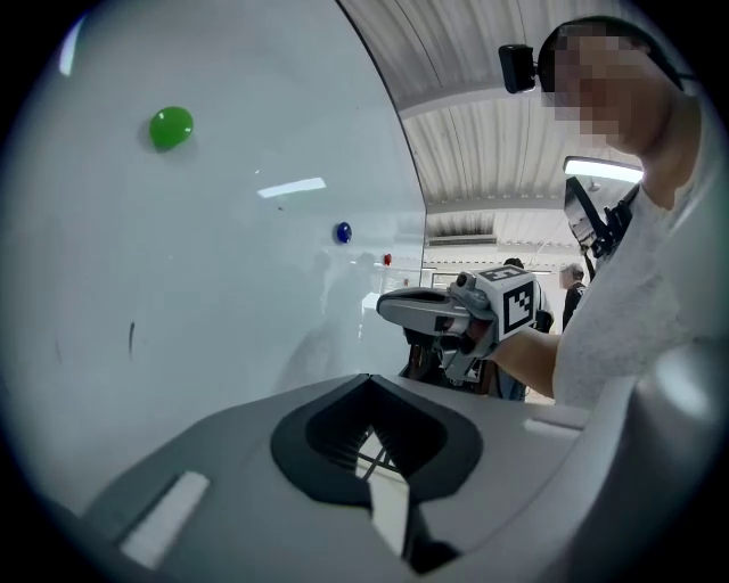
What is the direct line distance between pixel (270, 363) and pixel (444, 297)?
(a) 21.9 centimetres
(b) 12.3 centimetres
-> a
Tell me how far it is between pixel (514, 213) and pixel (281, 352).
(a) 766.0 centimetres
(b) 1664.7 centimetres
(c) 3617.8 centimetres
(d) 352.4 centimetres
-> d
What's the spatial distance between pixel (433, 175) and pixel (358, 320)?
(a) 253.6 centimetres
(b) 1107.7 centimetres
(c) 677.6 centimetres
(d) 414.5 centimetres
-> a
Which of these two is further from the camera: pixel (358, 320), pixel (433, 175)?
(a) pixel (358, 320)
(b) pixel (433, 175)
-> b
Please report how much more distance separates the camera from pixel (444, 297) than from pixel (281, 352).
(a) 5.6 centimetres
(b) 9.7 centimetres
-> a
